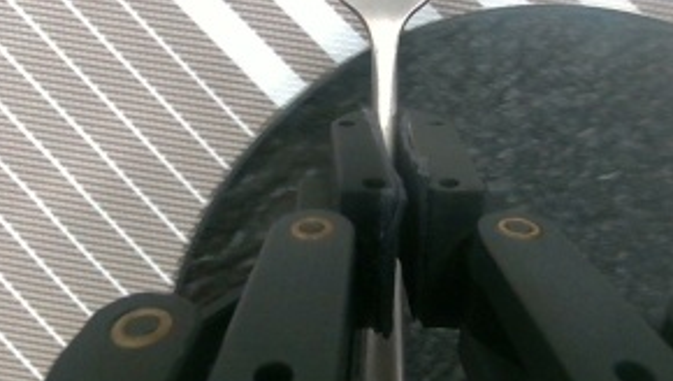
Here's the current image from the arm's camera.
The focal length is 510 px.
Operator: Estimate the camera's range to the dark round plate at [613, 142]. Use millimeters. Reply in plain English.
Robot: From the viewpoint of this photo, the dark round plate at [613, 142] is 137 mm away.
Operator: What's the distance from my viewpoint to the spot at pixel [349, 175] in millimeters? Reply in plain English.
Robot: Relative to the camera, the spot at pixel [349, 175] sits at a depth of 90 mm.
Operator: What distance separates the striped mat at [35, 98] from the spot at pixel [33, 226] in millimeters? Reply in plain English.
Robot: The direct distance between the striped mat at [35, 98] and the spot at pixel [33, 226] works out to 40 mm.
